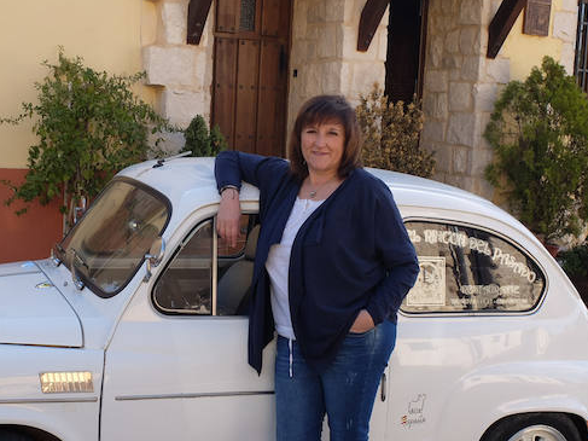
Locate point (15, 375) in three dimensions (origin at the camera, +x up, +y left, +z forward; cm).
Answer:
(-56, 101, 328)

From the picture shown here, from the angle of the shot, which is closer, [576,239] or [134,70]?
[134,70]

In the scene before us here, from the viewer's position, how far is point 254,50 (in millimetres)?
8872

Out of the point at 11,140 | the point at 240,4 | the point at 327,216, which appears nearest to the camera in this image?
the point at 327,216

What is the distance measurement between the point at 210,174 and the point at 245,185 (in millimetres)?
226

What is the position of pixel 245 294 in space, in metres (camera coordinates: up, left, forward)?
(-0.30, 0.20, 3.73)

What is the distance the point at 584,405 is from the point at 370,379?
1268 millimetres

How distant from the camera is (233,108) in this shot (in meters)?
8.82

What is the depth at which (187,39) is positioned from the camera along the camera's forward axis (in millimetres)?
7440

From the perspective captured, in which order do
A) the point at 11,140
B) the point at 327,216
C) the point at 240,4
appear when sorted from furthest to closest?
the point at 240,4 > the point at 11,140 > the point at 327,216

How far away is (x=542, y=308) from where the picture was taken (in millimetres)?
4234

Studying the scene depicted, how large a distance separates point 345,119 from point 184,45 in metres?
4.18

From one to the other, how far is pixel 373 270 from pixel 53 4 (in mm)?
4660

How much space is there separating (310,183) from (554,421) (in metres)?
1.61

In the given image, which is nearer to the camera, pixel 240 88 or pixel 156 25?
pixel 156 25

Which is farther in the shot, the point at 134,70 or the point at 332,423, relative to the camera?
the point at 134,70

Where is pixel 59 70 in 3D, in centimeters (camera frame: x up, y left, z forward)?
(115, 180, 700)

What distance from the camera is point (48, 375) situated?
333 centimetres

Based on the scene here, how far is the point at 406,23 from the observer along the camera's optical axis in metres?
9.98

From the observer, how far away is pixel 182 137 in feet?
24.5

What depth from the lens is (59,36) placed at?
283 inches

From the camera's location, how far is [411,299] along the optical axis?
3942 millimetres

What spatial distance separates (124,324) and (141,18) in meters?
4.46
